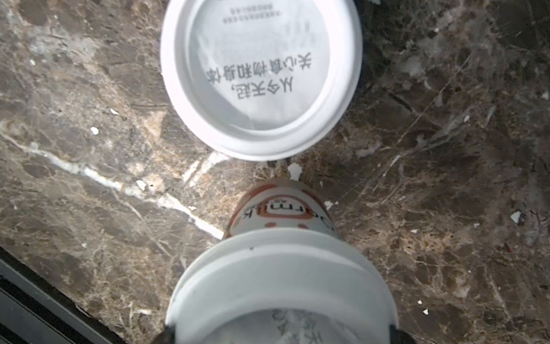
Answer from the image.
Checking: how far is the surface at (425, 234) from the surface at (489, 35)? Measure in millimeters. 112 mm
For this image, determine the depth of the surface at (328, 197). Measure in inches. 7.8 in
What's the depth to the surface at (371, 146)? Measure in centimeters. 19.0 cm
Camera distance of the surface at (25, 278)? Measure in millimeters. 215 mm
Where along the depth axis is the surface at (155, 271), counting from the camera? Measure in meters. 0.212 m
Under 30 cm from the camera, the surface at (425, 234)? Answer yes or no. yes
